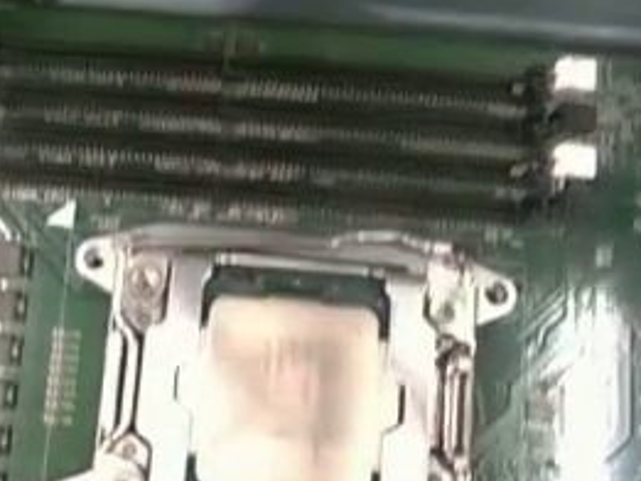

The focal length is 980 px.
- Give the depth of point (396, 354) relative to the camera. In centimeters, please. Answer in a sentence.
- Point (396, 354) sits about 22.3 cm away.
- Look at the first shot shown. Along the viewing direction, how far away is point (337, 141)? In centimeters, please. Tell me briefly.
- Estimated at 23.7 cm.
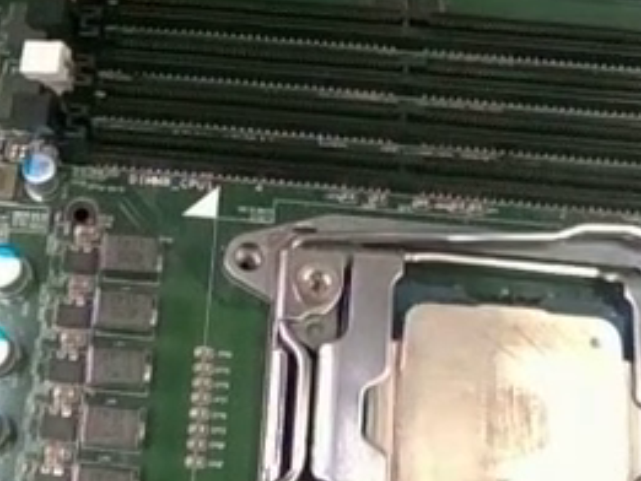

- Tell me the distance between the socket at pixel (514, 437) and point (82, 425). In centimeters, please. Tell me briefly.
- Looks like 7.4 cm.
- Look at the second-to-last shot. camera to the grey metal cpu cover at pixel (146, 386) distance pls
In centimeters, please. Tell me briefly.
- Somewhere near 21.7 cm.
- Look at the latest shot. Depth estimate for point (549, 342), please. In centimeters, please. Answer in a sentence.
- That's 17.8 cm.
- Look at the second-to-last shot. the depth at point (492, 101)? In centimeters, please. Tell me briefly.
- 24.1 cm, roughly.
